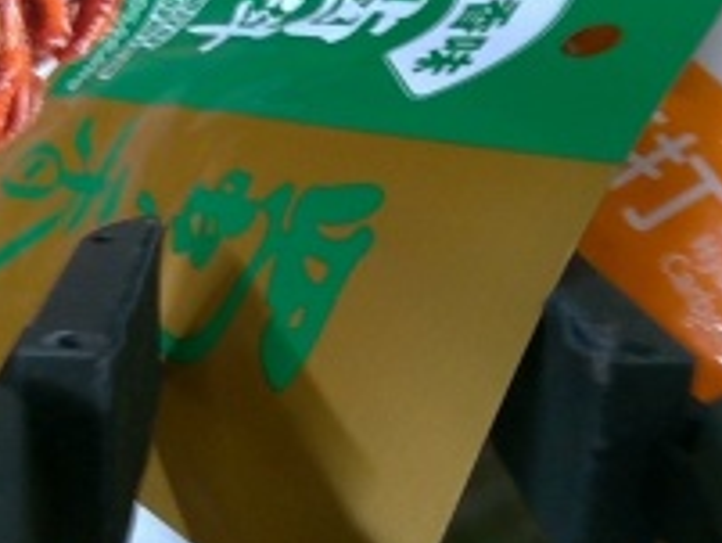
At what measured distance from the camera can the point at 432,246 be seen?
10.5cm

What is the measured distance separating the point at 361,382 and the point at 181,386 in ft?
0.081

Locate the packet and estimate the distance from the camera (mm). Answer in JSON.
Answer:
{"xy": [325, 127], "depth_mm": 123}

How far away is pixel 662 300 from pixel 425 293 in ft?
0.107

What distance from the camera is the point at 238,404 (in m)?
0.107

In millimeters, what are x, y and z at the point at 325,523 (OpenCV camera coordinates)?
(-4, 26, 82)

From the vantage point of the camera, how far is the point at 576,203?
8.4 centimetres

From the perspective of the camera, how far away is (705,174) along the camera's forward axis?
113mm

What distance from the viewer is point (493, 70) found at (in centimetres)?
11.8

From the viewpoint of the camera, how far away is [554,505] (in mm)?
83

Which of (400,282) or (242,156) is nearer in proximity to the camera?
(400,282)

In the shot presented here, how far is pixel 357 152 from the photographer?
0.384ft

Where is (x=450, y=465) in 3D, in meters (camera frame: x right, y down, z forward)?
(0.008, 0.019, 0.078)

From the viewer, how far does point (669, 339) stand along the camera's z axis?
0.077 meters

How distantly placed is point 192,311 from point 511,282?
1.73 inches

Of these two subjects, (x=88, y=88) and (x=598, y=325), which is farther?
(x=88, y=88)

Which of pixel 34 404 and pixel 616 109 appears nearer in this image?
pixel 34 404
